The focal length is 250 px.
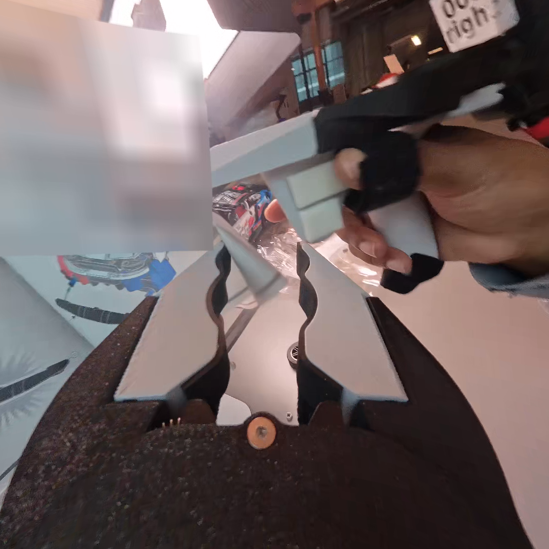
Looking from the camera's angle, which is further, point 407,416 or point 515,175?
point 515,175

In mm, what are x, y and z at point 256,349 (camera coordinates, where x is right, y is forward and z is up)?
(-30, 414, -123)

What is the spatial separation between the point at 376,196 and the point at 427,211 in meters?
0.055

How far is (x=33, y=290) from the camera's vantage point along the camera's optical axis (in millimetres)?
179

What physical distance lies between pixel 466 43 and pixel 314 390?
184mm

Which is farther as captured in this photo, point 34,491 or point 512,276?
point 512,276

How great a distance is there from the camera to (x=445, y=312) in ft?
1.231

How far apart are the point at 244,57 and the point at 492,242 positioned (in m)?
0.463

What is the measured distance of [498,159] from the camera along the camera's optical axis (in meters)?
0.119

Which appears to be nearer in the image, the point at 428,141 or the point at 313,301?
the point at 313,301

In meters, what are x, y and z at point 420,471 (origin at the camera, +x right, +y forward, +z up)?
(0.027, 0.048, -0.036)

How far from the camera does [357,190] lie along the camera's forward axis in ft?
0.396

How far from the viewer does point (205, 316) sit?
85 mm

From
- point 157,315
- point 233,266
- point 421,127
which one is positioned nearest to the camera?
point 157,315

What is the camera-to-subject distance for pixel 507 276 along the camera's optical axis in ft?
0.546

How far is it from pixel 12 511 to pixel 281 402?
317mm

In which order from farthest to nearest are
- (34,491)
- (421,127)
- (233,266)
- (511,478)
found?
(511,478)
(233,266)
(421,127)
(34,491)

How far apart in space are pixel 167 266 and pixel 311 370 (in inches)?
7.18

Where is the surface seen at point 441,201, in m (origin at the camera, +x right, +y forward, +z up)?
(0.087, 0.135, 0.038)

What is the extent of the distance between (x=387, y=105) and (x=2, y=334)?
25.3cm

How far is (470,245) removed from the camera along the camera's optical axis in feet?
0.484

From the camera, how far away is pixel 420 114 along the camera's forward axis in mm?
97

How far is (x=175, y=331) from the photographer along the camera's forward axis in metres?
0.079
